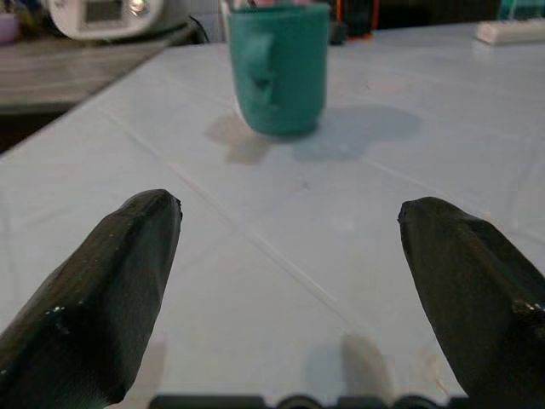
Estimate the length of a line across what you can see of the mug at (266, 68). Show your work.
Physical span: about 7.3 cm
Endpoints: (232, 68), (326, 68)
Span in pixels = 326 - 232 = 94 px
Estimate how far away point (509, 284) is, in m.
0.061
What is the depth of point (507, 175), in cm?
22.5
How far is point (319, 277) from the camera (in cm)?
16.5
